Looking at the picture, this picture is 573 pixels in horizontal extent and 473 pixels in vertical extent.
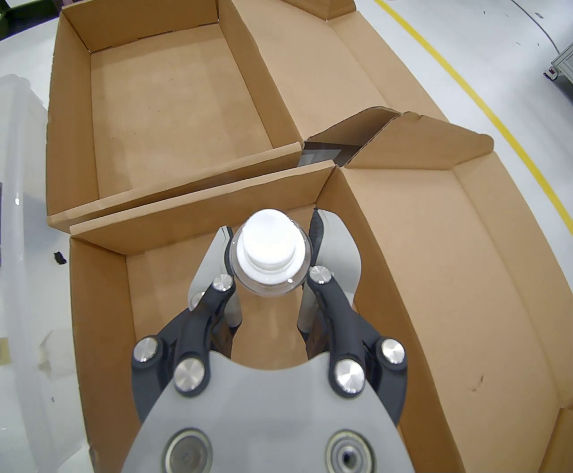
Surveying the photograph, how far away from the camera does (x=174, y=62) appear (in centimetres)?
29.2

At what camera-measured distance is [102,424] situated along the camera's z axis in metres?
0.124

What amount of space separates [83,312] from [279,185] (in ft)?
0.553

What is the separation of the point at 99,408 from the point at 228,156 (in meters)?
0.242

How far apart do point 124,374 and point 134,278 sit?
0.082 metres

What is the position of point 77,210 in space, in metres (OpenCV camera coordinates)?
(-0.154, -0.014, 0.155)

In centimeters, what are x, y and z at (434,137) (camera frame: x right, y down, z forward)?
(14.4, -8.5, 19.1)

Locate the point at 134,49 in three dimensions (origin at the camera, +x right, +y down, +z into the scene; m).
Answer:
(-0.217, -0.266, 0.296)

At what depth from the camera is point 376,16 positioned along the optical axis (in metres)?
1.415

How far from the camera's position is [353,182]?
0.173 metres

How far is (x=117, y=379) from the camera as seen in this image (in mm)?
151

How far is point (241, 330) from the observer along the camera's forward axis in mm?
196

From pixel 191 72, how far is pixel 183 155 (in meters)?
0.138

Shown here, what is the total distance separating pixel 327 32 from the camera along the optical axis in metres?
0.342

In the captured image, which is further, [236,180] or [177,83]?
[177,83]

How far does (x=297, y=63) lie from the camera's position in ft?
0.767

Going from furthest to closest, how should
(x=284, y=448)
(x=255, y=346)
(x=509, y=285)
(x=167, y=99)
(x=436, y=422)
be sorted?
(x=167, y=99)
(x=509, y=285)
(x=255, y=346)
(x=436, y=422)
(x=284, y=448)

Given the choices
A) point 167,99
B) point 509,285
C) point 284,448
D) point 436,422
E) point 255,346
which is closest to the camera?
point 284,448

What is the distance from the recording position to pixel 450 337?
0.492 feet

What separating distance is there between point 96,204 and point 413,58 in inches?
73.42

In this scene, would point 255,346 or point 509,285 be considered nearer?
point 255,346

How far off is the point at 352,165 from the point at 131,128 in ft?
0.869

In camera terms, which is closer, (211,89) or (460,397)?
(460,397)
